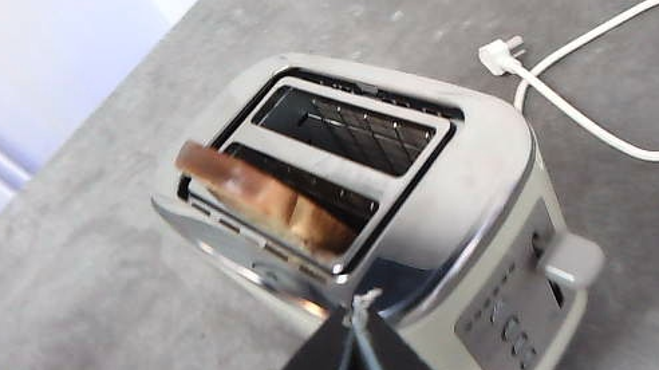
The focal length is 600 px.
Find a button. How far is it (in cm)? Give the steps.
Pixel: (569, 262)
Endpoints: (560, 285), (583, 237)
Apparent size = √((583 - 560)² + (285 - 237)²) = 53 px
Actual size ≈ 2.7 cm
Depth = focal length × actual size / apparent size = 600 × 2.7 / 53 = 30.6 cm
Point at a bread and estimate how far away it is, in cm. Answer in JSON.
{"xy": [273, 197], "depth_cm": 29.5}
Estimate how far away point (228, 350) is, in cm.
53.2
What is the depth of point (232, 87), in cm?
42.9
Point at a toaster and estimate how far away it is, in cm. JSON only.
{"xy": [460, 205], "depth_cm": 28.4}
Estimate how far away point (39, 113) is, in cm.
146.5
